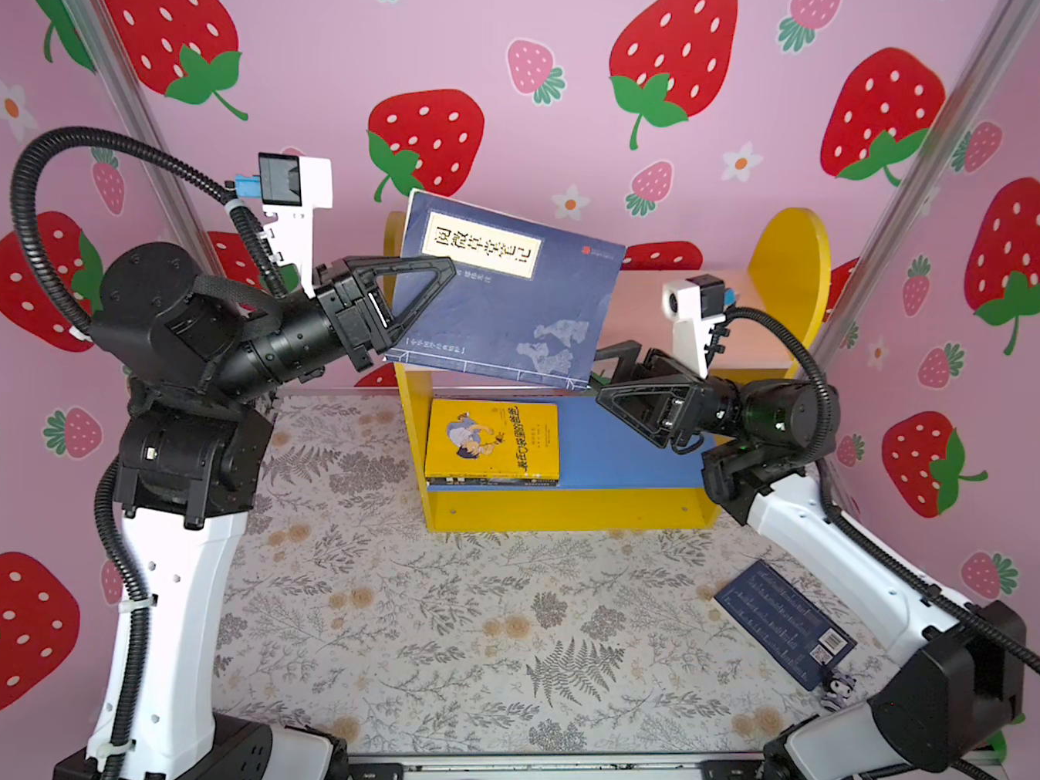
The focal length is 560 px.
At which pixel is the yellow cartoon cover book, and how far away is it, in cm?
(471, 444), 90.8 cm
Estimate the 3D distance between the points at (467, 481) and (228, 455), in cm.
53.1
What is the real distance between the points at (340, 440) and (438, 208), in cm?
82.3
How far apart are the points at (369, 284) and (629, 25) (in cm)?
64.5
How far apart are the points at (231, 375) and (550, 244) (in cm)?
26.2
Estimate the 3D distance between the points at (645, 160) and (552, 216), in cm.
17.1
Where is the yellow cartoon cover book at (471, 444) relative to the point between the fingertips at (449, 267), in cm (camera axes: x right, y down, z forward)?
-1.1, 13.7, 46.8
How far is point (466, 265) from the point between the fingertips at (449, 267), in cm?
1.3
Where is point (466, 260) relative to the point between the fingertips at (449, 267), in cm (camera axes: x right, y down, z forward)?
1.4, -0.4, -0.4
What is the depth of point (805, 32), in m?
0.776
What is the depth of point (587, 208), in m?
0.968
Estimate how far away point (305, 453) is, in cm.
113.6
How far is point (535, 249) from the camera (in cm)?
45.4
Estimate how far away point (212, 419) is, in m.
0.385
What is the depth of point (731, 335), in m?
0.536
